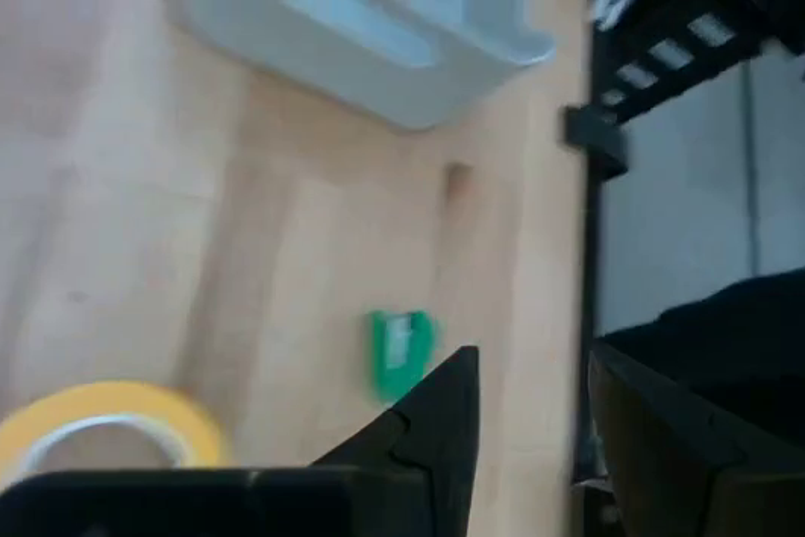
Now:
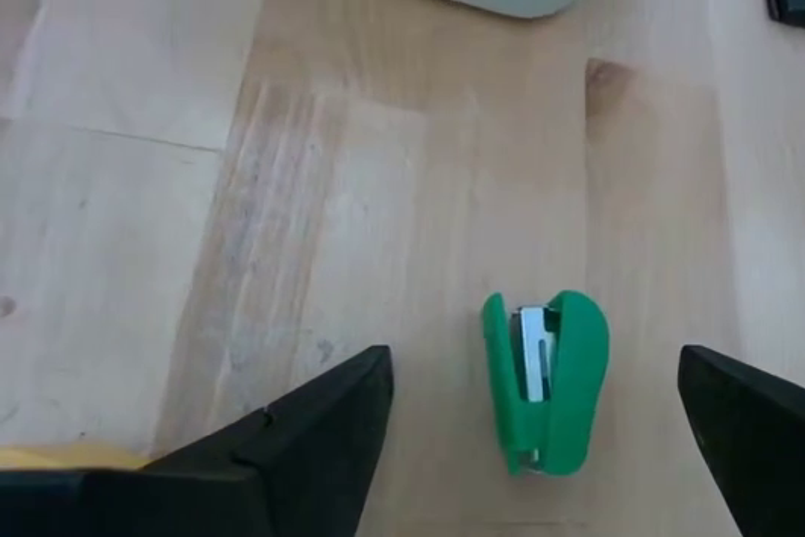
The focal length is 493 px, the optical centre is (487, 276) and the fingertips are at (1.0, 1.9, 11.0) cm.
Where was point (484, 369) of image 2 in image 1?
[368, 353]
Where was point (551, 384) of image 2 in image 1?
[402, 362]
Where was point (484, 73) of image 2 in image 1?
[383, 165]
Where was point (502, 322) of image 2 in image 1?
[380, 327]
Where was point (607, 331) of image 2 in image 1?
[434, 334]
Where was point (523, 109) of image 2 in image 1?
[404, 192]
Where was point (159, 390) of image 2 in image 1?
[178, 350]
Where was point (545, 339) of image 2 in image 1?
[401, 338]
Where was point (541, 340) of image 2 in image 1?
[400, 339]
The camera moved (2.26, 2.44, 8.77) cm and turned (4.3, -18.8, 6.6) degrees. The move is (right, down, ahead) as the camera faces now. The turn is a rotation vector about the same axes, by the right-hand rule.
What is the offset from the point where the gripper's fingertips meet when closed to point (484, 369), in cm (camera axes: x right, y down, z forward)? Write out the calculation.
Match in image 1: (368, 353)
Lens distortion: small
With the camera's turn undone = (368, 353) rotated by (-4.3, 18.8, -6.6) degrees = (543, 393)
Shift in x = 543 - 484 = 59 px
Pixels from centre = 543 - 487 = 56 px
Depth = (focal length * move right - pixels from centre * move ahead) / shift = (493 * 2.26 - 56 * 8.77) / 59 = (1114.18 - 491.12) / 59 = 623.06 / 59 = 10.6 cm
Right of the camera = (x - centre x) * depth / focal length = (484 - 487) * 10.6 / 493 = -0.1 cm
Down from the camera = (y - centre y) * depth / focal length = (369 - 276) * 10.6 / 493 = 2.0 cm
Offset = (right, down, depth) - fingertips = (-0.1, 2.0, 10.6) - (1.0, 1.9, 11.0) = (-1.1, 0.1, -0.4) cm
Would the fingertips close on that exact spot? yes
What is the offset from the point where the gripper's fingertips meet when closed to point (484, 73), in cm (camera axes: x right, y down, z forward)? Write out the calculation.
Match in image 1: (383, 165)
Lens distortion: small
With the camera's turn undone = (383, 165) rotated by (-4.3, 18.8, -6.6) degrees = (537, 208)
Shift in y = 208 - 73 = 135 px
Pixels from centre = 208 - 276 = -68 px
Depth = (focal length * move down - pixels from centre * move ahead) / shift = (493 * 2.44 - (-68) * 8.77) / 135 = (1202.92 - (-596.36)) / 135 = 1799.28 / 135 = 13.3 cm
Right of the camera = (x - centre x) * depth / focal length = (484 - 487) * 13.3 / 493 = -0.1 cm
Down from the camera = (y - centre y) * depth / focal length = (73 - 276) * 13.3 / 493 = -5.5 cm
Offset = (right, down, depth) - fingertips = (-0.1, -5.5, 13.3) - (1.0, 1.9, 11.0) = (-1.1, -7.4, 2.3) cm
Would the fingertips close on that exact spot? no
